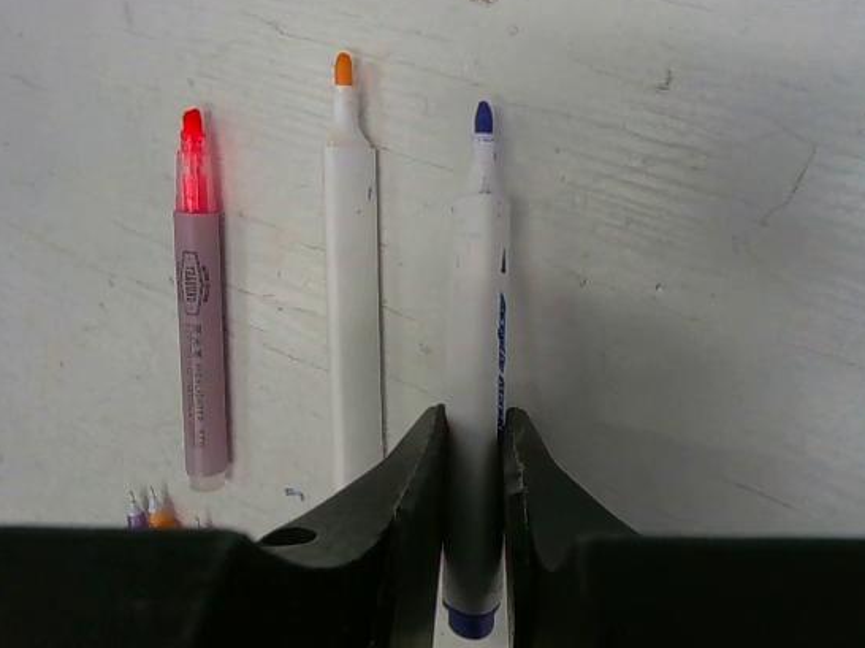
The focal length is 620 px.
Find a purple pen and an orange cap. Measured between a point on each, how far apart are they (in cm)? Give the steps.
Purple pen: at (195, 217), depth ~ 15.9 cm
Orange cap: at (342, 65), depth ~ 13.9 cm
Gap in the image plane ~ 5.3 cm
Depth gap = 15.9 - 13.9 = 2.0 cm
Total distance = sqrt(gap in the image plane**2 + depth gap**2) = sqrt(5.3**2 + 2.0**2) = 5.7 cm
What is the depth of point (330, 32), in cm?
14.4
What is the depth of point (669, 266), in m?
0.13
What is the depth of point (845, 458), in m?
0.13
